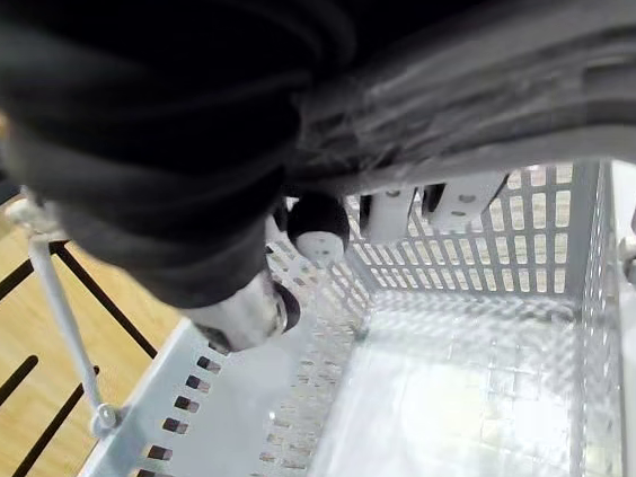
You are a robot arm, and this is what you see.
Would you say pixel (444, 113) sits under 90 mm away from the camera? Format: JSON
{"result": true}
Which of pixel (542, 224) and pixel (320, 102) is the camera farther from? Format: JSON
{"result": "pixel (542, 224)"}
Say the depth of pixel (336, 320). In mm, please. Format: JSON
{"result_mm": 348}
